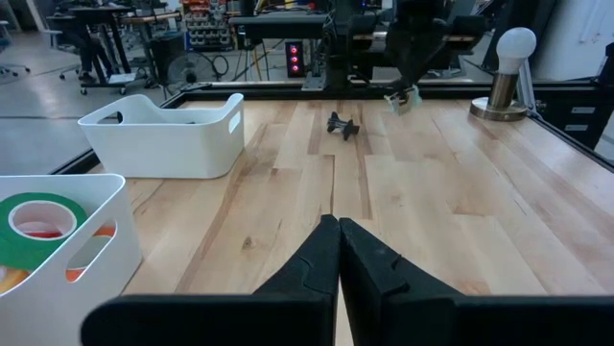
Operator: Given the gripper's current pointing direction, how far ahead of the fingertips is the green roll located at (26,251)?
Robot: 11.3 centimetres along the approach axis.
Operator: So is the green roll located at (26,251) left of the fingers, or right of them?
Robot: Left for the green roll located at (26,251).
